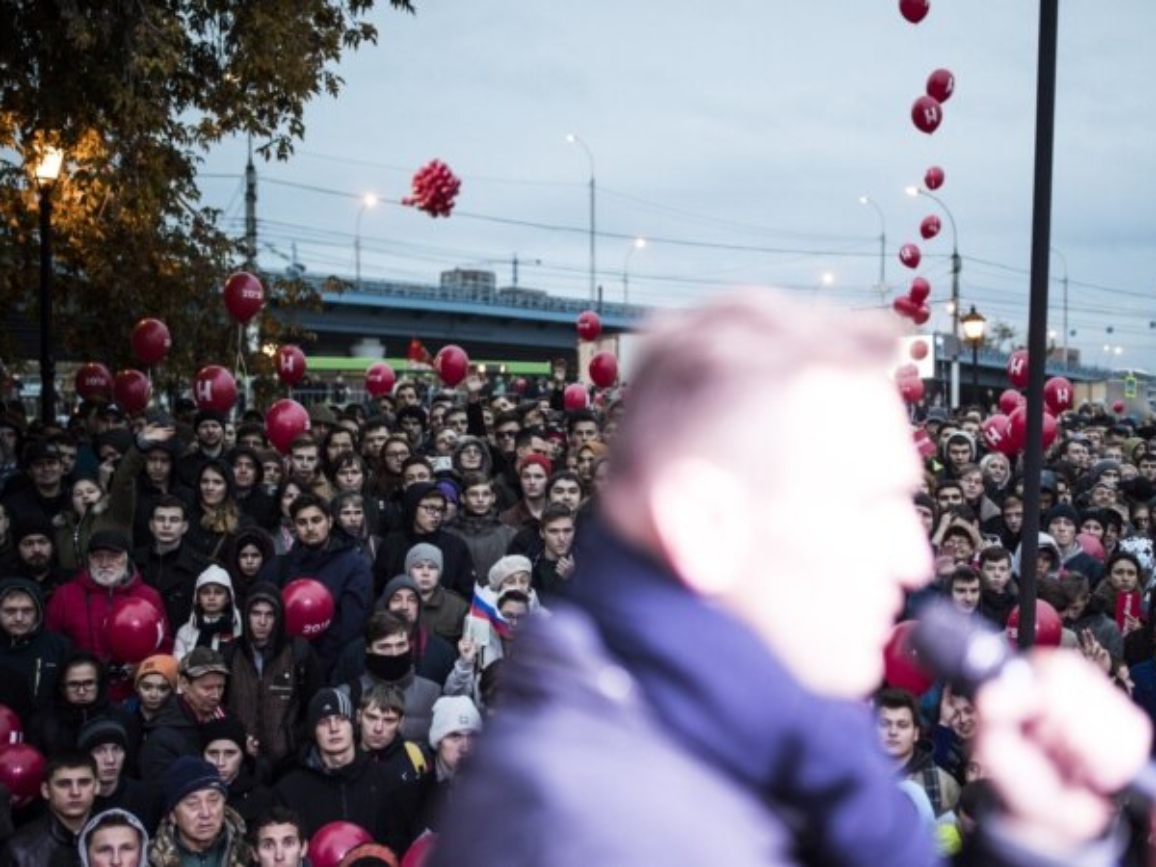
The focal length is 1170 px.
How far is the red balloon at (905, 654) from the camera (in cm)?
473.0
